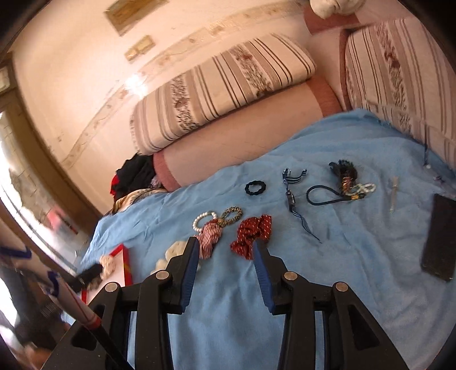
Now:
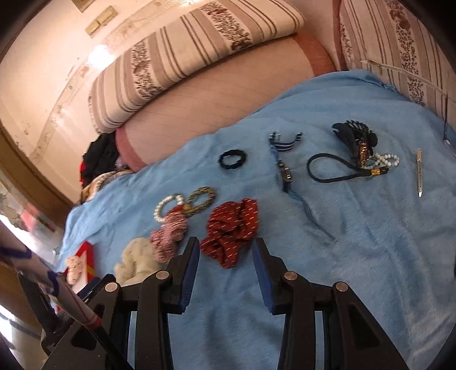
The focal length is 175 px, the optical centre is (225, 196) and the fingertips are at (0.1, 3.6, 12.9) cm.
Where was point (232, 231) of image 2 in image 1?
[254, 235]
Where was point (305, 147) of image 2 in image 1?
[308, 180]
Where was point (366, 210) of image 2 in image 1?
[344, 222]
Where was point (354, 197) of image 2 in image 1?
[336, 214]
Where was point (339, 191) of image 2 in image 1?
[327, 210]
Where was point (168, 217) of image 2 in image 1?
[206, 226]
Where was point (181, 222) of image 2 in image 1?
[216, 230]
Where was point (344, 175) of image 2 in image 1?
[331, 200]
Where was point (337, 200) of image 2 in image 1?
[325, 216]
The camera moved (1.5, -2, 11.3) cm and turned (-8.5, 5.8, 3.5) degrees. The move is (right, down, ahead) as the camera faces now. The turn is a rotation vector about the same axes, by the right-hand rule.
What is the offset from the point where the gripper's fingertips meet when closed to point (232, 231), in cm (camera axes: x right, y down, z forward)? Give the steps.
Same point in image 1: (254, 235)
Lens distortion: small
With the camera's turn undone = (254, 235) rotated by (8.5, -5.8, -3.5) degrees = (237, 207)
Shift in y = 207 - 231 = -24 px
Pixels from centre = 207 - 196 = 11 px
Depth = (focal length · move down - pixels from centre · move ahead) / shift = (175 · (-2) - 11 · 11.3) / (-24) = (-350 - 124.3) / (-24) = -474.3 / (-24) = 19.8 cm
Right of the camera = (x - centre x) · depth / focal length = (232 - 225) · 19.8 / 175 = 0.8 cm
Down from the camera = (y - centre y) · depth / focal length = (231 - 196) · 19.8 / 175 = 4.0 cm
Offset = (right, down, depth) - fingertips = (0.8, 4.0, 19.8) - (0.1, 3.6, 12.9) = (0.7, 0.4, 6.9) cm
Is that point where the fingertips would close? no
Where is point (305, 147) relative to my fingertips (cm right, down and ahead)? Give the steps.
Same point in image 1: (308, 180)
Lens distortion: too large to triangulate
Estimated depth ≈ 25.5 cm
Right of the camera ≈ 13.0 cm
Down from the camera ≈ -7.9 cm
Offset = (right, down, depth) - fingertips = (13.0, -7.9, 25.5) - (0.1, 3.6, 12.9) = (12.9, -11.5, 12.6) cm
Is that point where the fingertips would close? no
